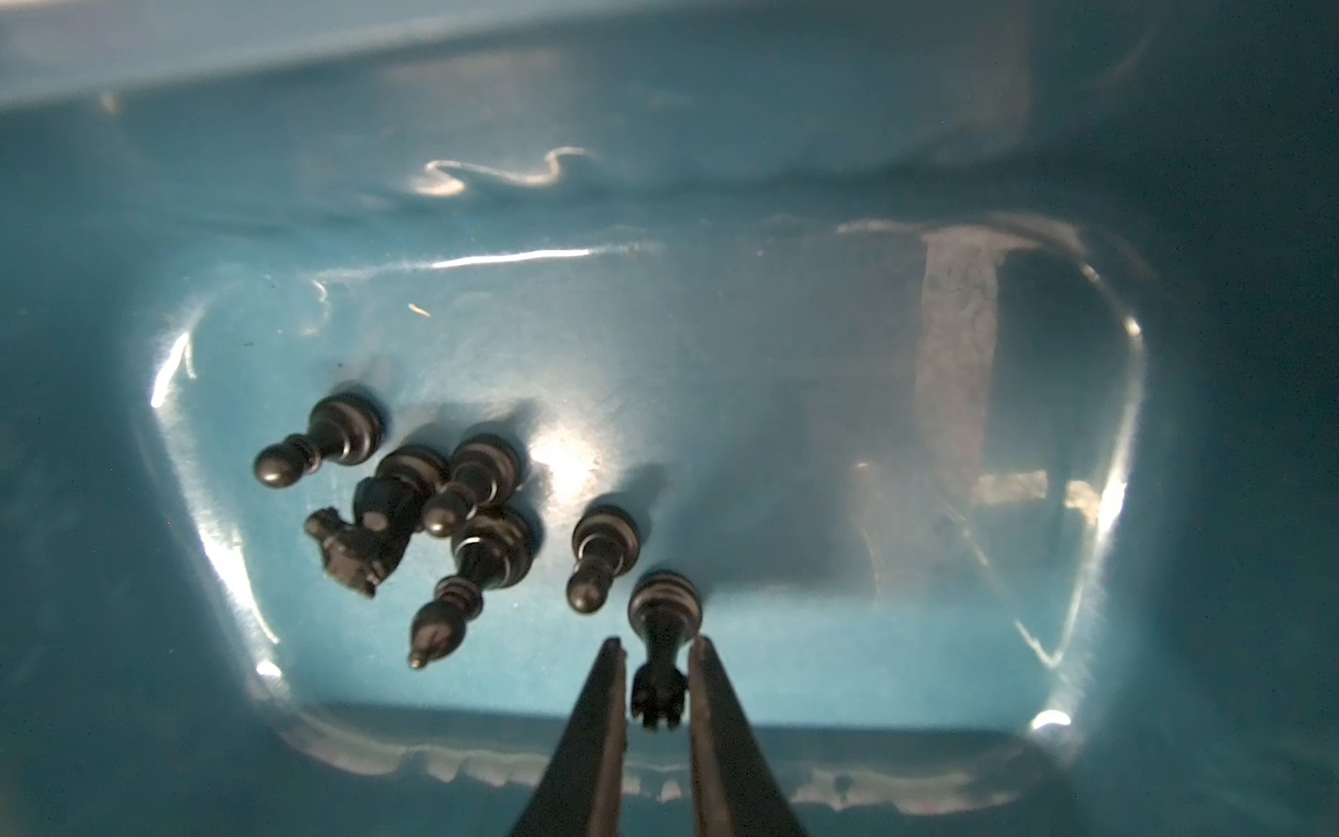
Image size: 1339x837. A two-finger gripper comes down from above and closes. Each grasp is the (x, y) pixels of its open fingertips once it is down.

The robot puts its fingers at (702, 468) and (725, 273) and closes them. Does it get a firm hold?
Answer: No

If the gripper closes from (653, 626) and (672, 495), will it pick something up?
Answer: No

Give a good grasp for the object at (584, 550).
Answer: [[593, 619], [614, 474]]

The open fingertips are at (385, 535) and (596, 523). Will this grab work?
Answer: No

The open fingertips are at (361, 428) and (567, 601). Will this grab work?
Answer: No

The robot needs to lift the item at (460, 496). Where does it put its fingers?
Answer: [[439, 437], [514, 612]]

